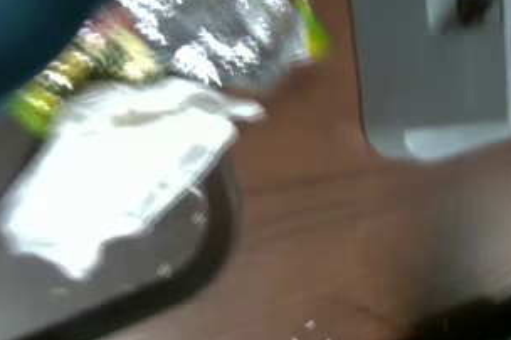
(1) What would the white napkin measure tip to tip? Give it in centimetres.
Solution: 11.9
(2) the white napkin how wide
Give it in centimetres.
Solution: 7.2
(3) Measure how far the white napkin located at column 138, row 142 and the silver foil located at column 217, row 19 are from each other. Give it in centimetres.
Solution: 7.0
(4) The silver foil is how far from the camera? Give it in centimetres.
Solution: 25.9
